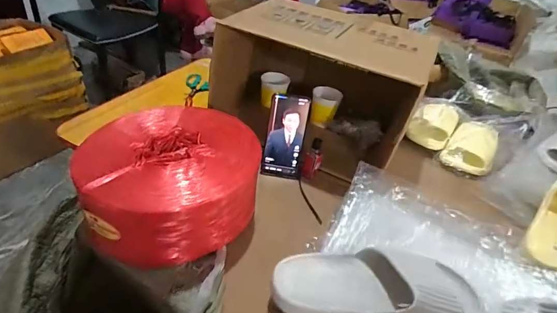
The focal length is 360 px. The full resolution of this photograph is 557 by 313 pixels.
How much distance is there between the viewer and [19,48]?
4.669 feet

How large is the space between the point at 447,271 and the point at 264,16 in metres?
0.580

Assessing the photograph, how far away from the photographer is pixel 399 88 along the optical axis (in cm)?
88.9

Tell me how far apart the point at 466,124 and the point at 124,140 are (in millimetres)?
823

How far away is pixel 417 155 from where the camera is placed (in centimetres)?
86.7

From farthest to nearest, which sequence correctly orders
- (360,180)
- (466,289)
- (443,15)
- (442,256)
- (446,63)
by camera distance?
(443,15) > (446,63) > (360,180) > (442,256) > (466,289)

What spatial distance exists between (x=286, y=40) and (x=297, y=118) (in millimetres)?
150

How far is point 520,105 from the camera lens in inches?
51.22

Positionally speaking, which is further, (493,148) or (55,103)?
(55,103)

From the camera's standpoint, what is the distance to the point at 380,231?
59.7 cm

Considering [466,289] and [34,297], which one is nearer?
[466,289]

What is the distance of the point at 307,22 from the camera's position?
768 millimetres

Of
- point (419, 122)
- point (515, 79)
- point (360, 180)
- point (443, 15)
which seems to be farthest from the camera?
point (443, 15)

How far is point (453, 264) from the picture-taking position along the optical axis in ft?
1.913

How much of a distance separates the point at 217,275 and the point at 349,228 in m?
0.222

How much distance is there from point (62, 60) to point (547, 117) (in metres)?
1.755

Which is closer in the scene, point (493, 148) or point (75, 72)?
point (493, 148)

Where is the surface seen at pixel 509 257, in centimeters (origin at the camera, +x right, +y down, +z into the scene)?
(35.7, 15.8, 60.0)

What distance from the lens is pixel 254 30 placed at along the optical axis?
0.674 meters

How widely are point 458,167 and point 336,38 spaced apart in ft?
1.333

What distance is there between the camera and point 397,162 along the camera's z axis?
2.729 ft

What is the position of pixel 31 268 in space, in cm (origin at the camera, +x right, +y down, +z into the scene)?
(-43.4, 19.8, 60.0)

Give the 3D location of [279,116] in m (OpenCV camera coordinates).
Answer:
(0.000, -0.079, 0.721)
